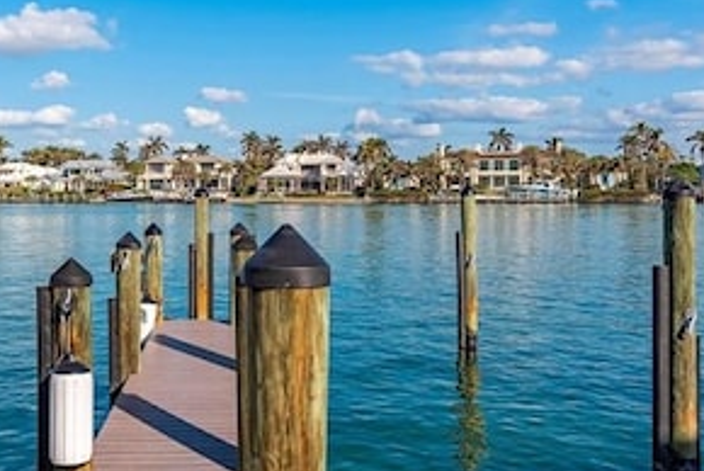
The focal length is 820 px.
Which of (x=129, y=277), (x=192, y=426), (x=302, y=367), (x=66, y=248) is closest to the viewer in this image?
(x=302, y=367)

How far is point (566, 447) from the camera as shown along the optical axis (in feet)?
43.1

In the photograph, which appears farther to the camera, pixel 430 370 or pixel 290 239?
pixel 430 370

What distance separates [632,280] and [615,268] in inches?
189

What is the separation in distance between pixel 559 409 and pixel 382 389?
327 cm

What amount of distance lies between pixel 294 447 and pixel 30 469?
27.9ft

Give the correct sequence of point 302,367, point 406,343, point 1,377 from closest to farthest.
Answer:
point 302,367, point 1,377, point 406,343

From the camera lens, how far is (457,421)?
569 inches

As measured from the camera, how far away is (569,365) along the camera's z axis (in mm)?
19104

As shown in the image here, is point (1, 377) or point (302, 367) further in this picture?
point (1, 377)

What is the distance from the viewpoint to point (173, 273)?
36892mm

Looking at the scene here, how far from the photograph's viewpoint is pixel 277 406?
13.9ft

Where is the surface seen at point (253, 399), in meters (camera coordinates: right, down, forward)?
(-0.54, 0.87, 4.36)

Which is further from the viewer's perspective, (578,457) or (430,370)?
(430,370)

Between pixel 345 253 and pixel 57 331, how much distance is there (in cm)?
3771

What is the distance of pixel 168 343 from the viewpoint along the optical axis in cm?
1600

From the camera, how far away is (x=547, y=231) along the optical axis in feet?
215

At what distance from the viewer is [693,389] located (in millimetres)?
10477

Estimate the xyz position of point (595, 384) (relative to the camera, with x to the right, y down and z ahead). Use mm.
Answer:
(4699, 2933, 17280)

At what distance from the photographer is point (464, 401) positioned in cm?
1580

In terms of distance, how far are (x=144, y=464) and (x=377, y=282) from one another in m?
25.4

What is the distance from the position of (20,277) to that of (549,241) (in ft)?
112

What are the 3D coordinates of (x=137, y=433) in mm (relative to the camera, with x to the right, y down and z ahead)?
(-2631, 2414, 9768)
